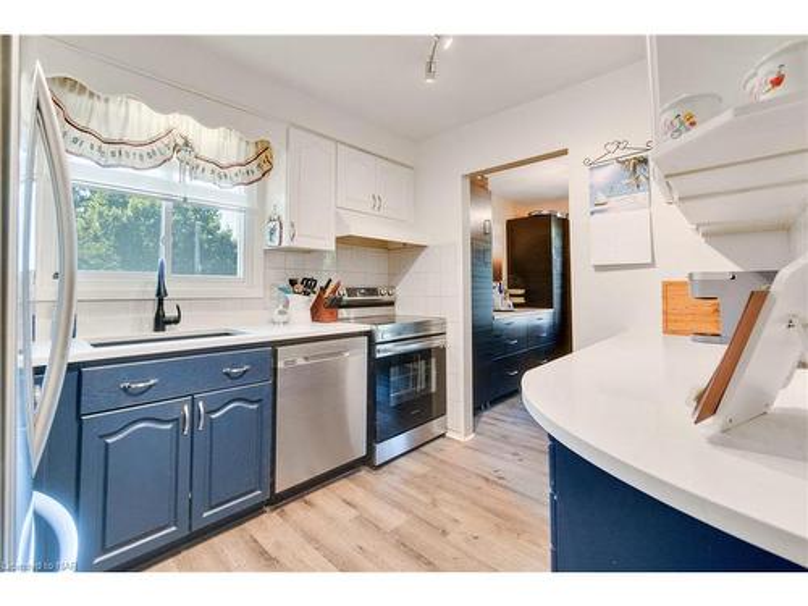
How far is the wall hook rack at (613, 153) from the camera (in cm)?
198.3
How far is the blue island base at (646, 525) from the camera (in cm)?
51.6
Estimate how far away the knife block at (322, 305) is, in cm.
244.7
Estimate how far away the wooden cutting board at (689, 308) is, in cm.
164.6
